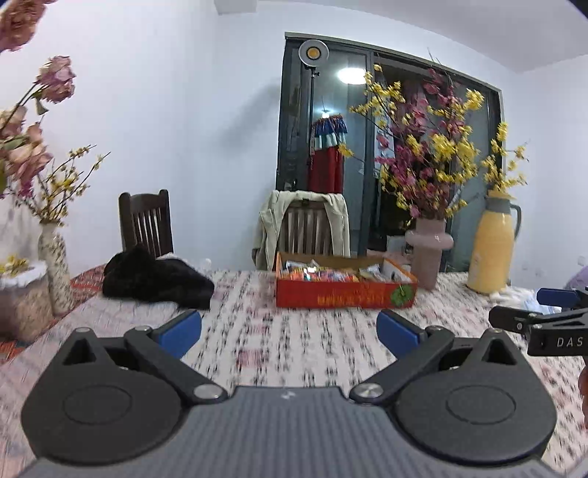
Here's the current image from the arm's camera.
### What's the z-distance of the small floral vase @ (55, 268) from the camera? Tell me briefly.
40.1 cm or so.

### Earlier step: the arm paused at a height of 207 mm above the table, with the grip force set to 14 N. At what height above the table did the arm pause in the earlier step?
207 mm

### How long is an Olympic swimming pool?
An Olympic swimming pool is 50 metres long.

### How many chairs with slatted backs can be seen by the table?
Two chairs

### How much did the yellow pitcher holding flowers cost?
Can't tell from the photo

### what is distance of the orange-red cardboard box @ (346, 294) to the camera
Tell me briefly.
Looks like 57.8 cm.

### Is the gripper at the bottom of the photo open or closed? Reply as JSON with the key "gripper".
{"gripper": "open"}

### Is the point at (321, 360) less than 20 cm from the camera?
No.

